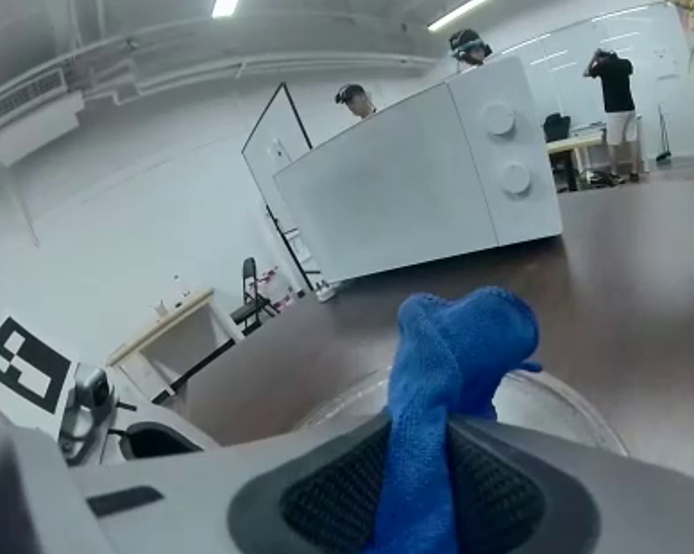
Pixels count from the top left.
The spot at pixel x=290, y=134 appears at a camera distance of 1.73 meters.
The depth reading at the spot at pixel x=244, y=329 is 2.67 meters.
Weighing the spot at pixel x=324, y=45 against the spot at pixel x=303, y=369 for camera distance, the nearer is the spot at pixel x=303, y=369.
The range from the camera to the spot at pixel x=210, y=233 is 2.99 meters.
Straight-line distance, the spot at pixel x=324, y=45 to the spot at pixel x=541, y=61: 3.23 meters.
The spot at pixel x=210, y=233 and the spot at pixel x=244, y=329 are 1.16 meters apart.
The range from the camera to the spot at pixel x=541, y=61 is 2.76 meters.
